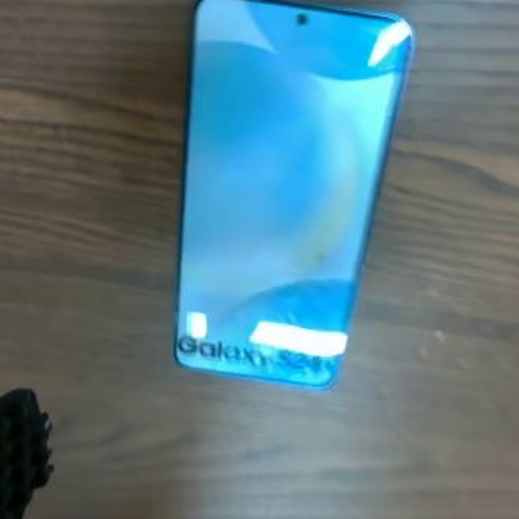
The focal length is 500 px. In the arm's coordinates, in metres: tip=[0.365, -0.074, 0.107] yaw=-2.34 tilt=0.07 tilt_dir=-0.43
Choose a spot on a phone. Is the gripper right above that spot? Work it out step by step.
Phone: at (299, 66)
Where the gripper would land: (294, 229)
Offset right in the image: about 0.001 m
Offset up in the image: about 0.059 m
Image right, in the arm's axes = (cos(yaw), sin(yaw)) = (cos(-2.34), sin(-2.34)) = (-0.696, -0.718)
Image up, in the arm's axes = (-sin(yaw), cos(yaw)) = (0.718, -0.696)
Move = offset right * image right + offset up * image up = 0.001 * (-0.696, -0.718) + 0.059 * (0.718, -0.696) = (0.042, -0.042) m
Goal = tip + move = (0.365, -0.074) + (0.042, -0.042) = (0.407, -0.116) m
Distance to move = sqrt(0.042^2 + (-0.042)^2) = 0.059 m
Lined up (within 0.02 m)? 0.059 >= 0.02, so no
